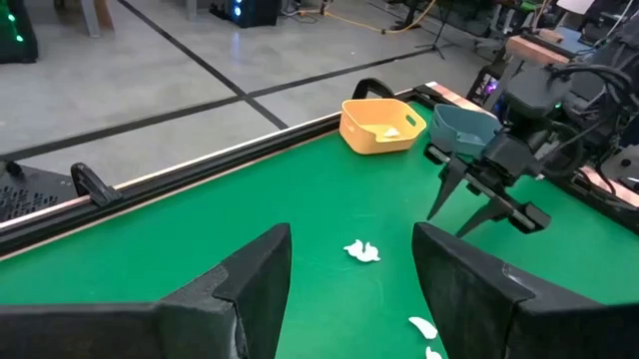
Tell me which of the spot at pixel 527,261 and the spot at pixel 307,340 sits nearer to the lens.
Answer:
The spot at pixel 307,340, I think.
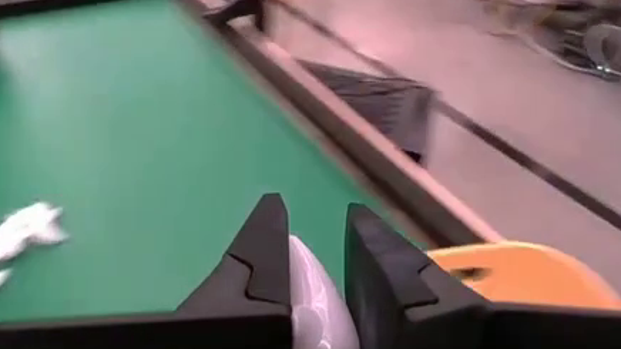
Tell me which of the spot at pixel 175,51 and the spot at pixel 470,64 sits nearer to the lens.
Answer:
The spot at pixel 175,51, I think.
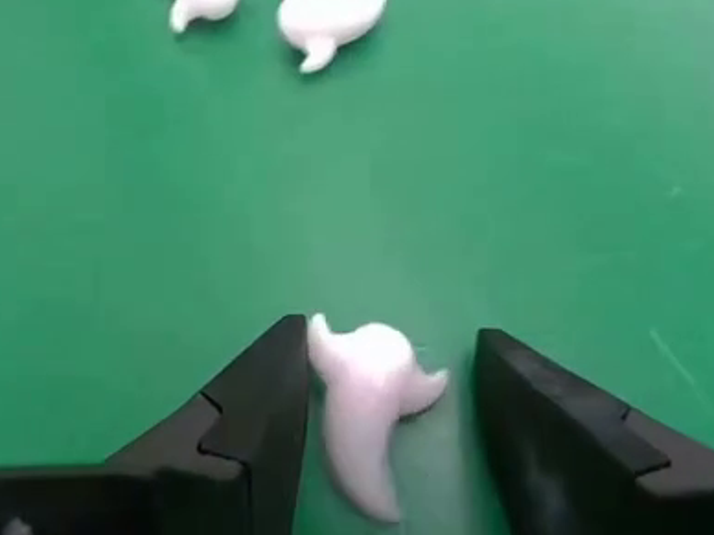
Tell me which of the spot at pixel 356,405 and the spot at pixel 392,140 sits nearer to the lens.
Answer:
The spot at pixel 356,405, I think.
